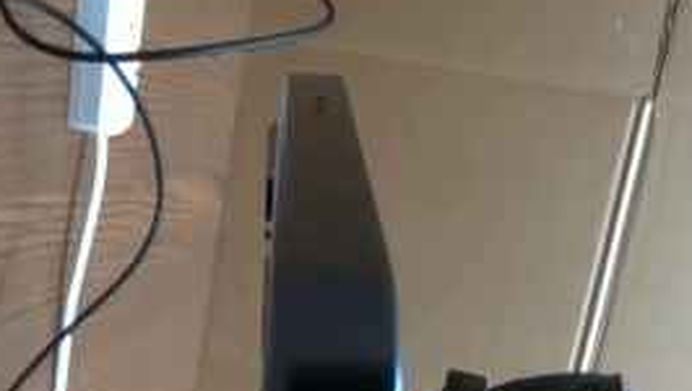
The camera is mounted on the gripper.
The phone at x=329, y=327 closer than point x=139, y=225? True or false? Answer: True.
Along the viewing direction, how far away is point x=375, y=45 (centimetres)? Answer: Approximately 94.9 centimetres.
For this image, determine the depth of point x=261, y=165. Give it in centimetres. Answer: Roughly 98.3 centimetres.
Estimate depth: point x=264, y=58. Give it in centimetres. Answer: The depth is 96.7 centimetres.
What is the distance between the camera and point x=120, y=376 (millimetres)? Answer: 729 millimetres, roughly.
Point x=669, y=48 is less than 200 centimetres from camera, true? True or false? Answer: True.
